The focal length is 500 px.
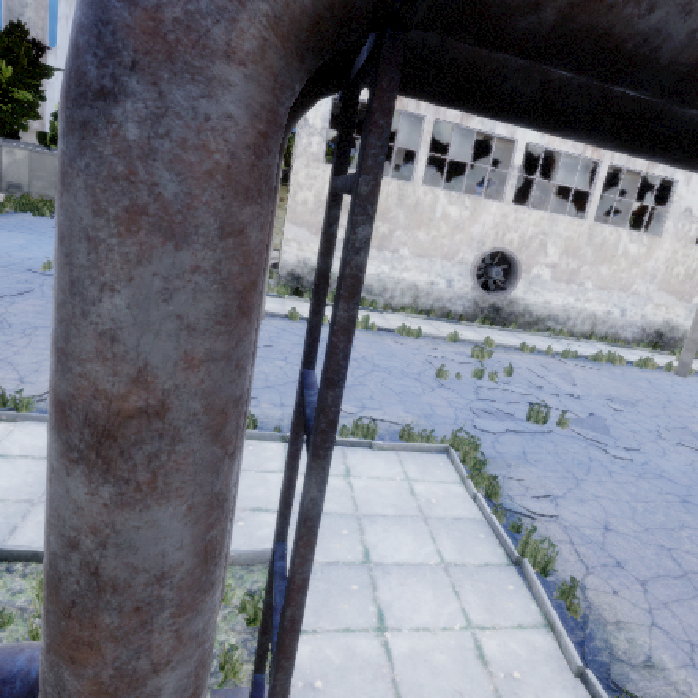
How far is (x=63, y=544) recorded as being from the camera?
64.9 inches

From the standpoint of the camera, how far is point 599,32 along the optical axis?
141 centimetres

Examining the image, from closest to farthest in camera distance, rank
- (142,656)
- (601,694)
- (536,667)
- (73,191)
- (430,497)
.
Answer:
(73,191) → (142,656) → (601,694) → (536,667) → (430,497)

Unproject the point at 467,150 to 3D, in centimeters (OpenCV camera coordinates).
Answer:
(922, -1531, 3764)

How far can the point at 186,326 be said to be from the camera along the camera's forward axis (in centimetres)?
145

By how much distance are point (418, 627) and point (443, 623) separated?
1.03ft

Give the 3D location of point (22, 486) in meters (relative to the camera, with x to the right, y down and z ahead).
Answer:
(-4.08, 1.72, 6.90)

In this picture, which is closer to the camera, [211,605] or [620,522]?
[211,605]

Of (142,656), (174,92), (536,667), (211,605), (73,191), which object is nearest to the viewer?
(174,92)

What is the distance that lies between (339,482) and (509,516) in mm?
2722

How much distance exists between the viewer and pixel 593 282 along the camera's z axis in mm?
22474

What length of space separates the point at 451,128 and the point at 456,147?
16.3 m

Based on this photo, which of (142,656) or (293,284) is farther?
(293,284)

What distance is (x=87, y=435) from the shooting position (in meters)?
1.52

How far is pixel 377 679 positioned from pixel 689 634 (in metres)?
4.02

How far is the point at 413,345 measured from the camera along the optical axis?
16725 millimetres

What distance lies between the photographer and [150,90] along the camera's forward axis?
1.25m

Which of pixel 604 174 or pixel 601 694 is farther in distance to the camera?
pixel 604 174

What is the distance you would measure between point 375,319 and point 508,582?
14040 mm

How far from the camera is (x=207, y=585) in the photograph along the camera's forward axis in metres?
1.86

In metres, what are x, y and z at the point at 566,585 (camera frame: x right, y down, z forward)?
(2.72, 2.93, 6.12)

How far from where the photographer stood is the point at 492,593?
6.12m

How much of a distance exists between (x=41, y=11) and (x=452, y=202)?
83.0 m
